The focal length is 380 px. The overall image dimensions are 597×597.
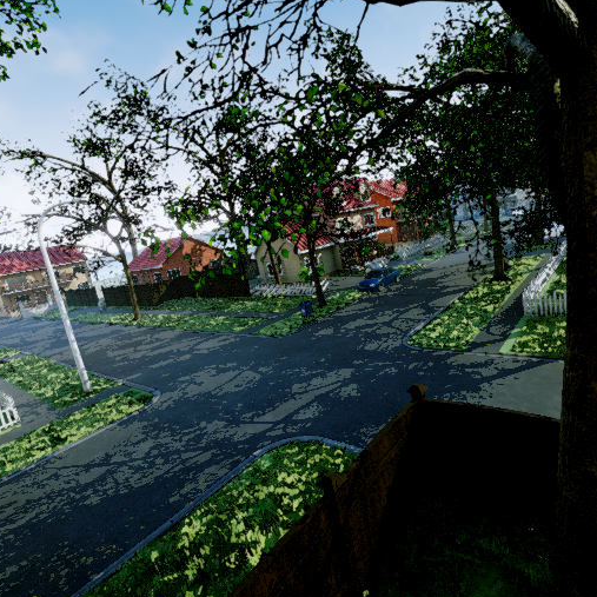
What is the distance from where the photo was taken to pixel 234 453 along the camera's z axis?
427 inches

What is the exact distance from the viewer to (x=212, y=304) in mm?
35408

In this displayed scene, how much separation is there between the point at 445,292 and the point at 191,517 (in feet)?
64.8

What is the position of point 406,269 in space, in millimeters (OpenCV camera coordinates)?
(10136, -2737, 34278)

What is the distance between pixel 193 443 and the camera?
11.9 meters

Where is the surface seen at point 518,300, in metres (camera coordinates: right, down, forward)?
(11.34, 0.12, 18.63)

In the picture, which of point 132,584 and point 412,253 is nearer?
point 132,584

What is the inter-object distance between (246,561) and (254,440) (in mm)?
4308

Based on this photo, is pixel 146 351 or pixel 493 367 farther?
pixel 146 351

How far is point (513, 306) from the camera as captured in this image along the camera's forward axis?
17.9 meters

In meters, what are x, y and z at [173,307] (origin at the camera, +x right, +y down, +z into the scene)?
(-12.14, 0.90, 38.03)

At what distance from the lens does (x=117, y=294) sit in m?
46.9

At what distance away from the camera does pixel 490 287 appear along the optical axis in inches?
879

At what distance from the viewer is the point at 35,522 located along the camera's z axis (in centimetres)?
984

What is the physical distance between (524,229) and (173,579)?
49.3ft

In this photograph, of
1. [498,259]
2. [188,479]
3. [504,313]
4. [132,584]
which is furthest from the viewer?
[498,259]

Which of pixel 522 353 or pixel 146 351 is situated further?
pixel 146 351

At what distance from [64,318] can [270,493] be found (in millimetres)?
13843

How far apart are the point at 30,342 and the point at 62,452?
2794 cm

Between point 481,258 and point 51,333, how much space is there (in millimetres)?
41078

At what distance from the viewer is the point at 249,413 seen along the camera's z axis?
13025mm

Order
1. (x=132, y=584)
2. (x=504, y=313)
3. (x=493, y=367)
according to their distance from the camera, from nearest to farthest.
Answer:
(x=132, y=584)
(x=493, y=367)
(x=504, y=313)

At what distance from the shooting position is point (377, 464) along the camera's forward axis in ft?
20.6
